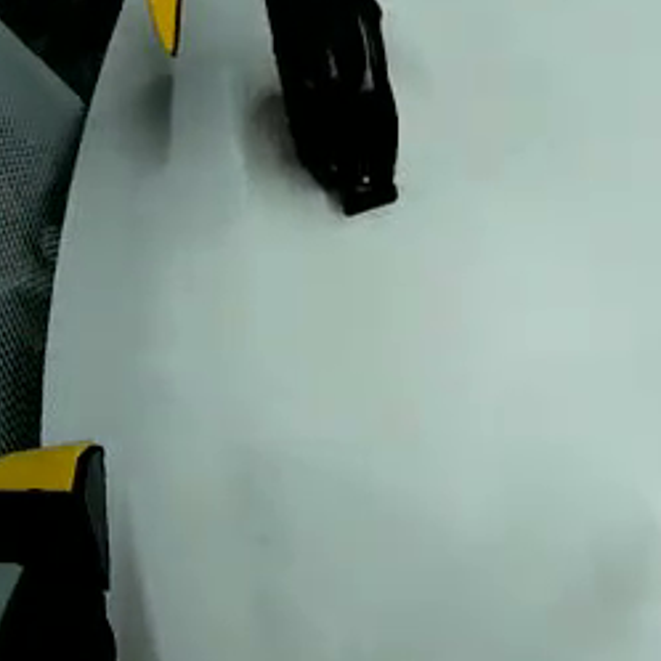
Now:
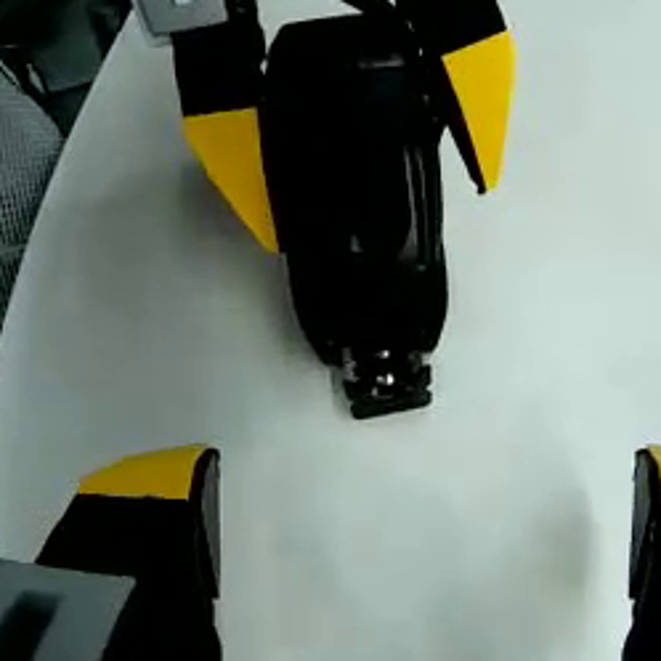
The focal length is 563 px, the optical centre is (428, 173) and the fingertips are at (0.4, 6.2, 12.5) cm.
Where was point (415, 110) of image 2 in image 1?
out of view
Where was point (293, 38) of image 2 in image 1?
out of view
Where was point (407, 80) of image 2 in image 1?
out of view
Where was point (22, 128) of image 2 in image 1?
[54, 104]
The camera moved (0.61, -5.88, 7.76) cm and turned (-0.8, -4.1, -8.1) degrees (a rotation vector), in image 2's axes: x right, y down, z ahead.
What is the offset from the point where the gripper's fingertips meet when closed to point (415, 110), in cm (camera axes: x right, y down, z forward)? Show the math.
Match in image 1: out of view, so can't triangulate
Depth by eye: about 13.3 cm
Right of the camera = (x - centre x) * depth / focal length = (415 - 428) * 13.3 / 563 = -0.3 cm
Down from the camera = (y - centre y) * depth / focal length = (110 - 173) * 13.3 / 563 = -1.5 cm
Offset = (right, down, depth) - fingertips = (-0.3, -1.5, 13.3) - (0.4, 6.2, 12.5) = (-0.7, -7.7, 0.8) cm
Between the fingers? no
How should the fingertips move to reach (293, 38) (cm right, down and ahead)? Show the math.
Match in image 1: out of view, so can't triangulate
Depth by eye: about 14.4 cm
Right of the camera: about -3.6 cm
Down from the camera: about -3.6 cm
Offset = (right, down, depth) - fingertips = (-3.6, -3.6, 14.4) - (0.4, 6.2, 12.5) = (-4.0, -9.8, 1.9) cm
Between the fingers? no
